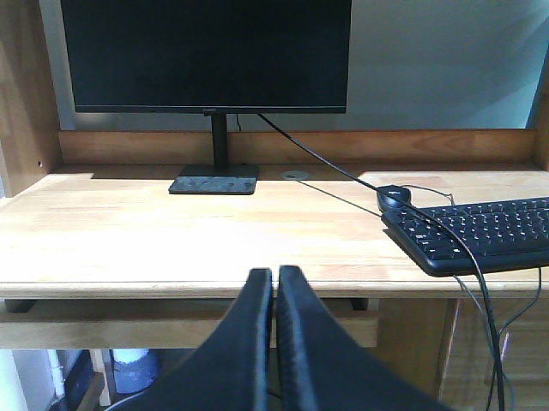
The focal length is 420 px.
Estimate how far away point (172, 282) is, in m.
0.562
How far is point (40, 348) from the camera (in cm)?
60.1
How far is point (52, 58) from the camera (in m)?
1.009
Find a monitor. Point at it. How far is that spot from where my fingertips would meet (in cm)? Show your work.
Where the fingertips would meet: at (276, 297), depth: about 12.0 cm
Monitor: at (207, 56), depth: about 81.9 cm
Forward = object depth - fingertip depth = 81.9 - 12.0 = 69.9 cm
Right of the fingertips: about -13.2 cm
Down from the fingertips: about -29.2 cm
Distance = sqrt(forward^2 + right^2 + down^2) = sqrt(69.9^2 + (-13.2)^2 + (-29.2)^2) = 76.9 cm
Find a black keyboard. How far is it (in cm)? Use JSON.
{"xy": [480, 235], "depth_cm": 62.6}
